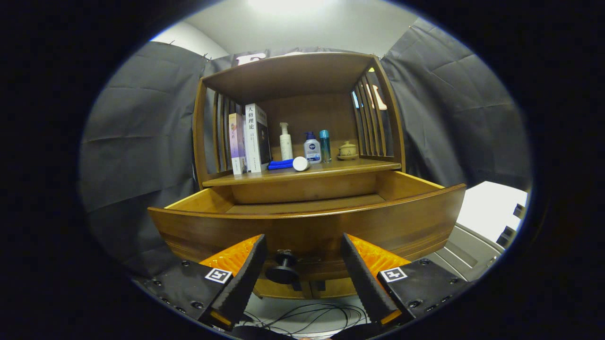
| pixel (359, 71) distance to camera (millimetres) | 408 |
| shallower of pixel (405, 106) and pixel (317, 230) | pixel (317, 230) |
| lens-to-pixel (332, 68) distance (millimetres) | 393 |
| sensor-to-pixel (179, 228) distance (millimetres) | 148 |
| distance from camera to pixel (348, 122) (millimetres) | 656 |
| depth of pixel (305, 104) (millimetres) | 648 |
